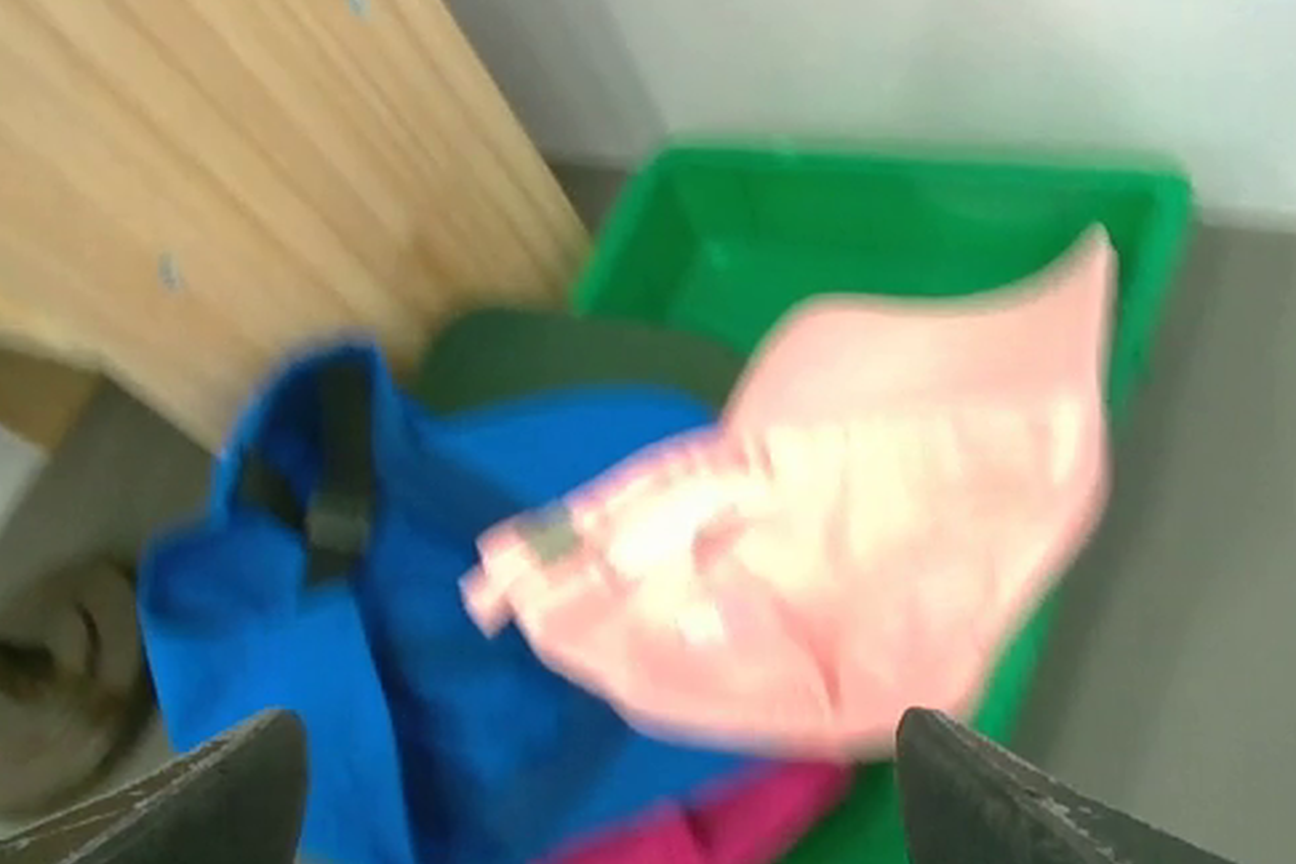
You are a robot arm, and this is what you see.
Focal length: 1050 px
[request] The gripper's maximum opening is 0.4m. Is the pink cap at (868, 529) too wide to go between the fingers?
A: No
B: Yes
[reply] A
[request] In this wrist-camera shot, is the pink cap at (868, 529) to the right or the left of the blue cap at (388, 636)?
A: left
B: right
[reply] B
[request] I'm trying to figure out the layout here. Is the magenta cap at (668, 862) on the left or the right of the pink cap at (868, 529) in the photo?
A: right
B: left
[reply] B
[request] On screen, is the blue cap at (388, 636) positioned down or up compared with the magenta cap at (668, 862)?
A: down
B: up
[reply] B
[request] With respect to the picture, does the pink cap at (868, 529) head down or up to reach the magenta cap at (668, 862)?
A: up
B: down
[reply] B
